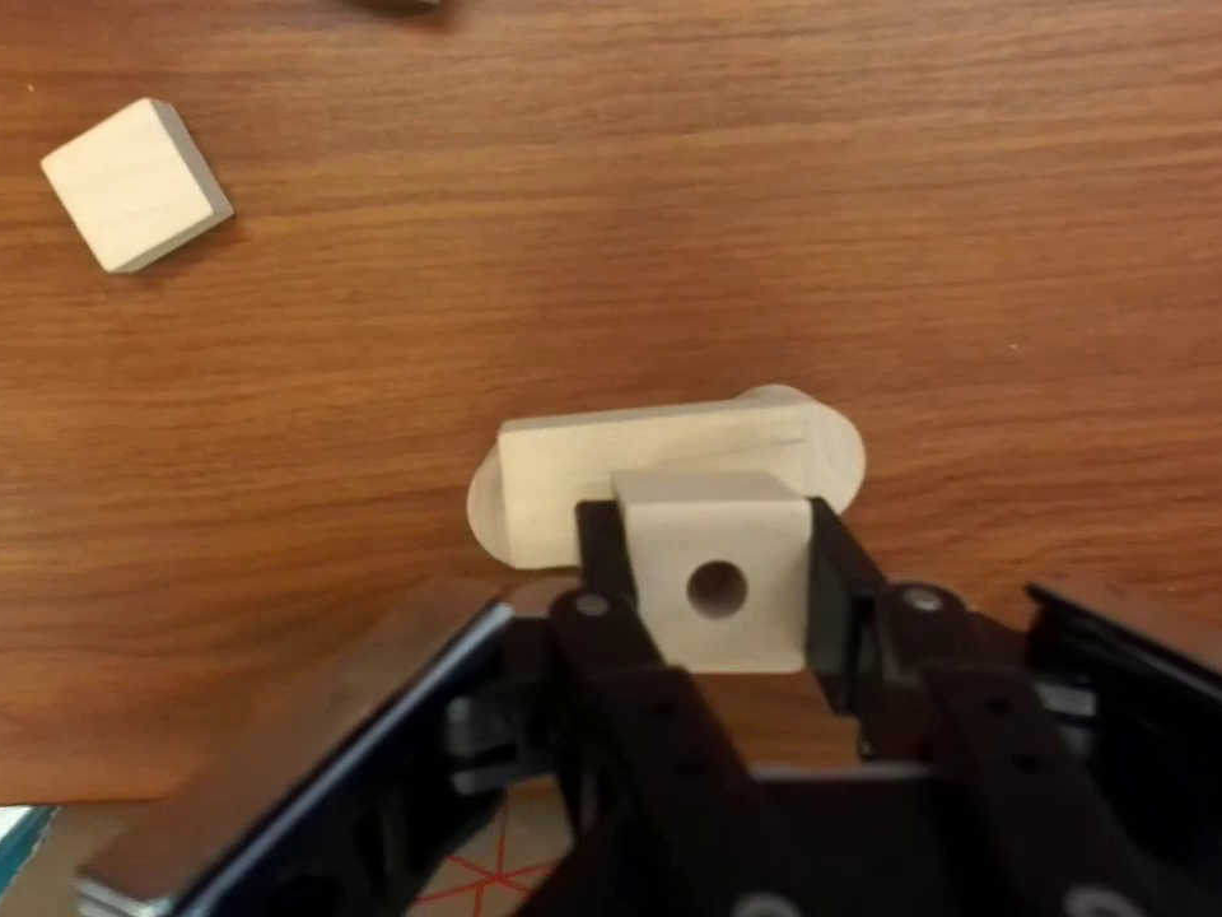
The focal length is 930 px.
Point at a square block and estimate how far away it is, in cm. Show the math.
Pixel: (129, 173)
Endpoints: (99, 124), (173, 249)
Size in pixels = sqrt((173 - 99)^2 + (249 - 124)^2) = 145 px
Real size ≈ 3.2 cm
Distance = focal length * real size / size in pixels = 930 * 3.2 / 145 = 20.5 cm
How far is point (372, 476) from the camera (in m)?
0.240
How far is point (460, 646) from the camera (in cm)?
11.4
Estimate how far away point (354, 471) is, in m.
0.240
